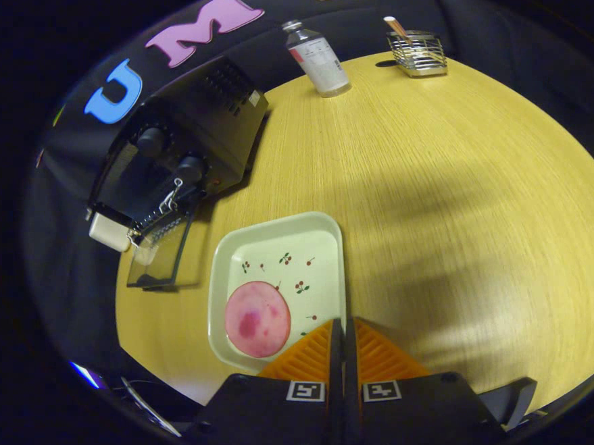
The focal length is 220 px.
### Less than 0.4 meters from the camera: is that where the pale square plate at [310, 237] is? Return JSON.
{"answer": true}

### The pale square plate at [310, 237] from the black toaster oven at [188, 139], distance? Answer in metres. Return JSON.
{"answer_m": 0.186}

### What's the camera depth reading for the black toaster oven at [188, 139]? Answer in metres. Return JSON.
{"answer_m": 0.214}

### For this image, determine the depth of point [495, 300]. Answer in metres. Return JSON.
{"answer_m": 0.095}

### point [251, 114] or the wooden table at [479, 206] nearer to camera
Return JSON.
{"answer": "wooden table at [479, 206]"}

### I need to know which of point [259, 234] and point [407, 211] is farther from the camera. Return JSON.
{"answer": "point [259, 234]"}

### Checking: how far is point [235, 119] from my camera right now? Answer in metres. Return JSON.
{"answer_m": 0.276}

